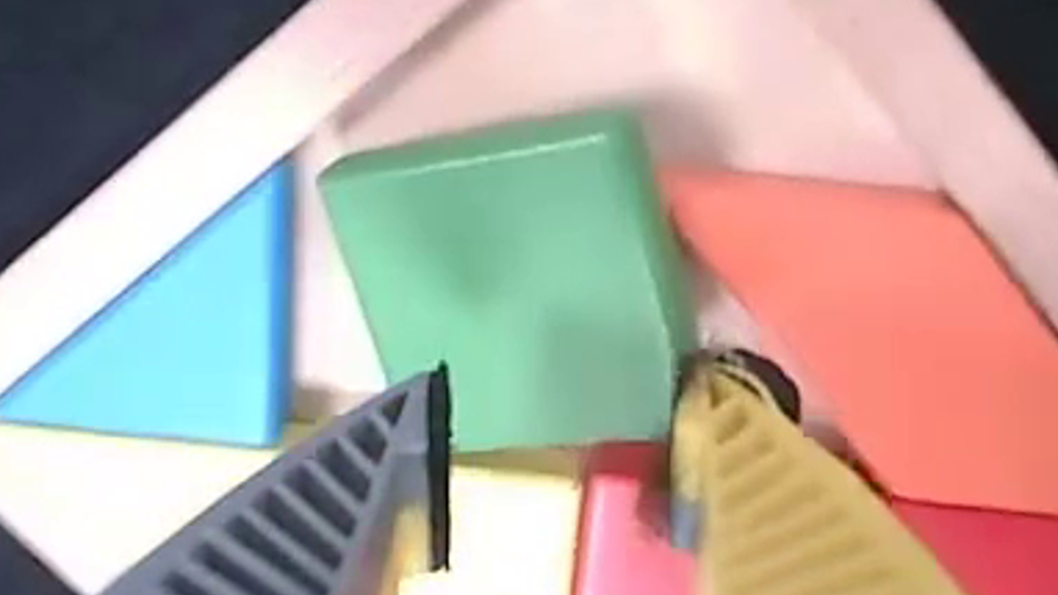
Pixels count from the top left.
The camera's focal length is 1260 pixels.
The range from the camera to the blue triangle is 140 millimeters.
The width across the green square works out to 33 millimeters.
